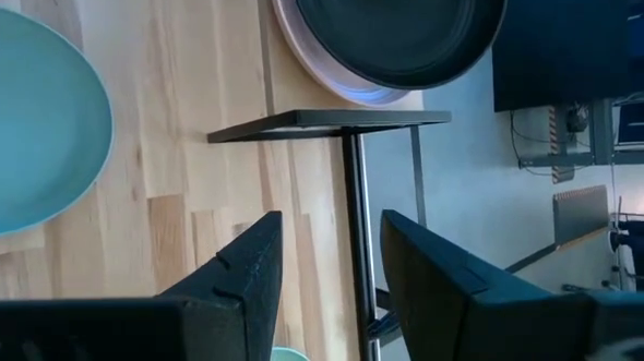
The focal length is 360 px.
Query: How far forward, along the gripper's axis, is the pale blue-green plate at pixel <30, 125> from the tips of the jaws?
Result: ~0.202 m
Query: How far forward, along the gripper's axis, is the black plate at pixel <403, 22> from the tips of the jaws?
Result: ~0.240 m
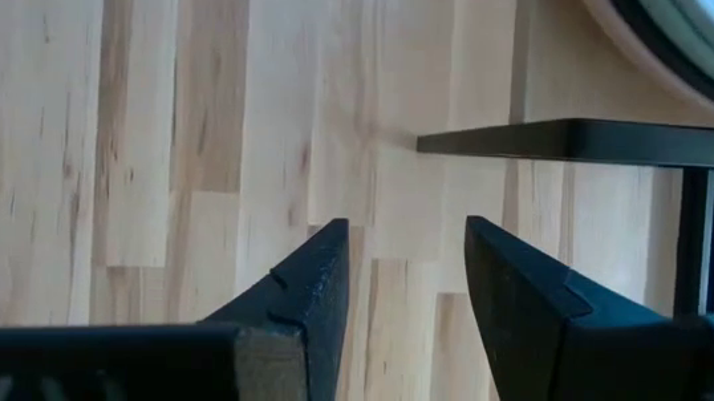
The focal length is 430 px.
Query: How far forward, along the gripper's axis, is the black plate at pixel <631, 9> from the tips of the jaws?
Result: ~0.025 m
